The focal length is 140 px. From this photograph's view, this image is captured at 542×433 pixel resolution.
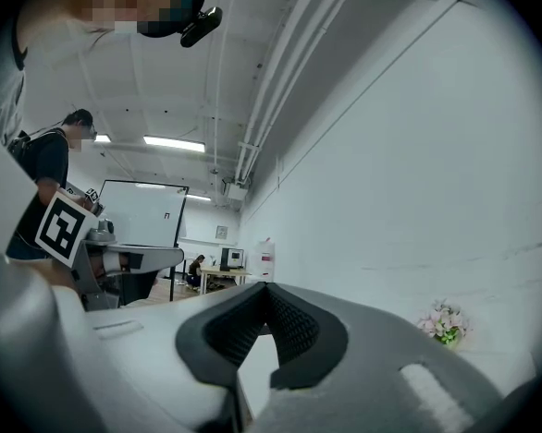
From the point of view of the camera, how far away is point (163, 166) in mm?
3545

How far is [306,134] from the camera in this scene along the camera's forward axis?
1.443 meters

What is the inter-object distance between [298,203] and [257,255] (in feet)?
2.685

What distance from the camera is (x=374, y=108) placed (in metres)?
0.600

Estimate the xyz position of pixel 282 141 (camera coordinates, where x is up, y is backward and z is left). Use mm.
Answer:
(1222, -2121, -192)

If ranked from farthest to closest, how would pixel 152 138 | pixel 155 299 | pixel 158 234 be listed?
pixel 155 299 → pixel 152 138 → pixel 158 234

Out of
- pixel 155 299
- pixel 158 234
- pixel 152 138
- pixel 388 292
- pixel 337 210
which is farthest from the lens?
pixel 155 299

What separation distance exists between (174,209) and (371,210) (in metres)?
1.511

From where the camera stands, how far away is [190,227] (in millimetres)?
4998

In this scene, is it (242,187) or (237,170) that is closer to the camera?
(237,170)

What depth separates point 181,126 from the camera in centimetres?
235.8

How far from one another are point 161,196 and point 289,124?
1970 mm

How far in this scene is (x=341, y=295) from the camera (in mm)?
692

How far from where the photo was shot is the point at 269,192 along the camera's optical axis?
7.600ft

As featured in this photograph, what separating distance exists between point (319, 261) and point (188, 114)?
10.547 feet

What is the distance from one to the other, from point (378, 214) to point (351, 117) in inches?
27.61

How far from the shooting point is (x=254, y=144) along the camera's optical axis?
1.981m

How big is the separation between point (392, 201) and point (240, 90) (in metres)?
2.549

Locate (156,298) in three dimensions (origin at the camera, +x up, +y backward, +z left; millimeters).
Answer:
(-1713, -2153, 2355)

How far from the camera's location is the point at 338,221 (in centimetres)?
84.5

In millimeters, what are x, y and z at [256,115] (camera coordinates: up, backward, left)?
(1224, -1478, 169)

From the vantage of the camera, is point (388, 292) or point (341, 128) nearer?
point (388, 292)
